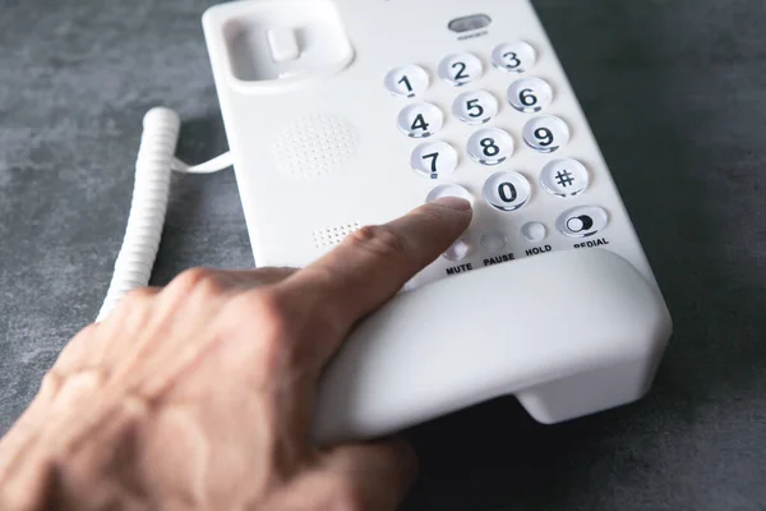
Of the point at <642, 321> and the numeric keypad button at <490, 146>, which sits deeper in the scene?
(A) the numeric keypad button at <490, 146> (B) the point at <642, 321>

A

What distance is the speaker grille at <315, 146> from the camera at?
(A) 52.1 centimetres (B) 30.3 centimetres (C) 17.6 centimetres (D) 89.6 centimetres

A

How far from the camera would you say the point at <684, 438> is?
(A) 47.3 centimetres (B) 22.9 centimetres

A

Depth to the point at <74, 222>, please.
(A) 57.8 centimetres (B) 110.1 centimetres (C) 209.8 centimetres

A

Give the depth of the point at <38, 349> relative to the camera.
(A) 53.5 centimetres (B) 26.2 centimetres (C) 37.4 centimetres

A

